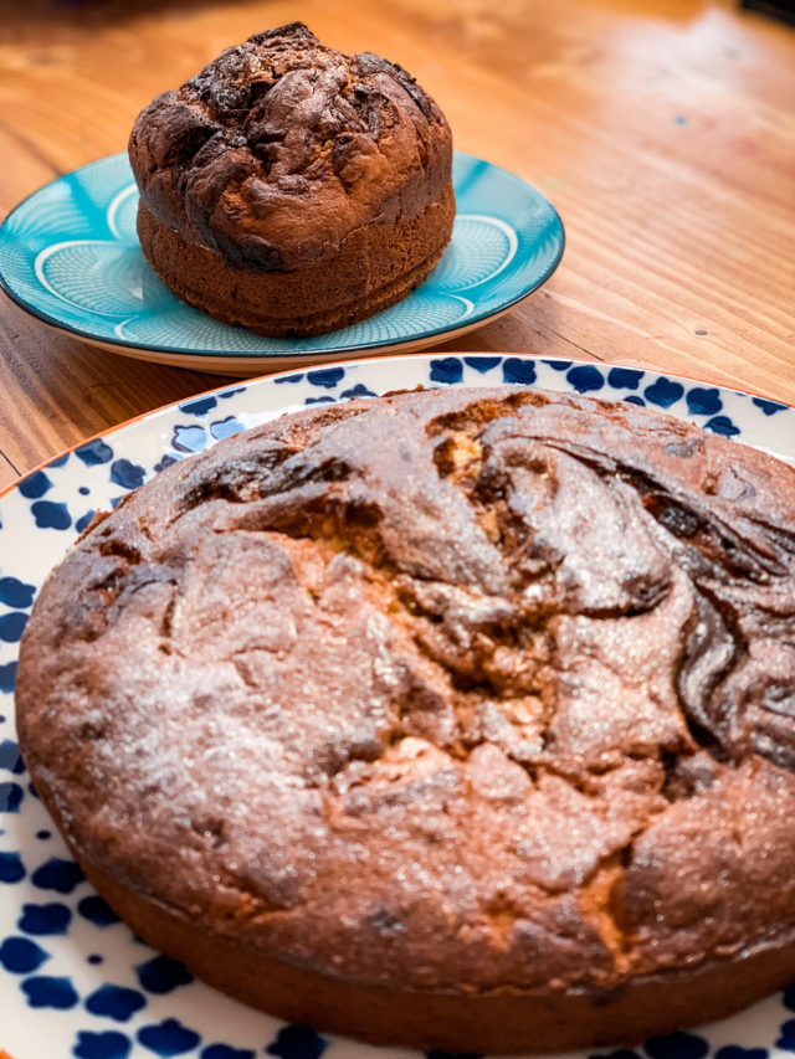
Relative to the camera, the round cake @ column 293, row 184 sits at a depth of 21.2 inches.
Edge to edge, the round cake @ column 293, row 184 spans 4.0 inches.
